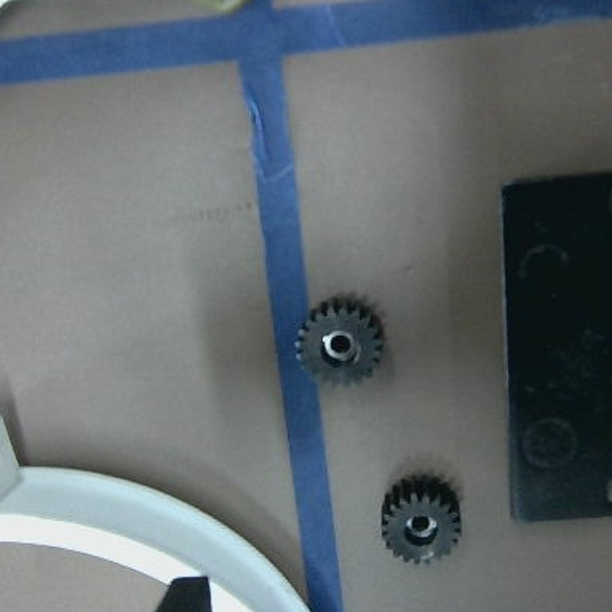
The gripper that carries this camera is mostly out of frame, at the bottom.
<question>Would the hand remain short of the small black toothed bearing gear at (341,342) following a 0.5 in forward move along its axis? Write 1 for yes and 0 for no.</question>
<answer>1</answer>
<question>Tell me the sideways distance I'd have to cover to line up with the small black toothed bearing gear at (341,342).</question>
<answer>Left: 2.1 cm.</answer>
